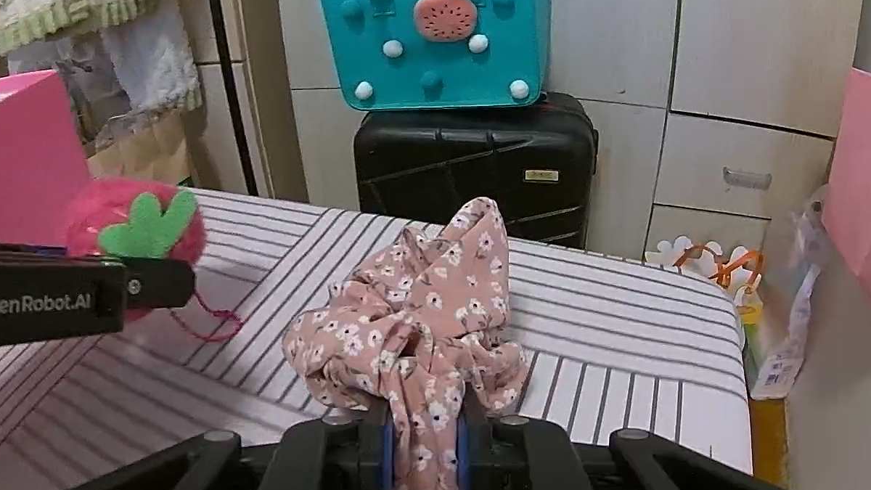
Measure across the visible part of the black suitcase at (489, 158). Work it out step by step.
True size ≈ 34.7 cm
Edge pixels: (355, 140), (593, 173)
Apparent size = √((593 − 355)² + (173 − 140)²) = 240 px
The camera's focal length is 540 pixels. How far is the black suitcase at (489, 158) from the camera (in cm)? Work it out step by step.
Depth = focal length × true size ÷ apparent size = 540 × 34.7 ÷ 240 = 78.1 cm
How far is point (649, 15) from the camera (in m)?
0.748
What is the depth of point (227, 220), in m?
0.308
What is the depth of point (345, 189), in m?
1.093
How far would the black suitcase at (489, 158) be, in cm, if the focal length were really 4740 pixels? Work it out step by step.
Depth = focal length × true size ÷ apparent size = 4740 × 34.7 ÷ 240 = 685.3 cm
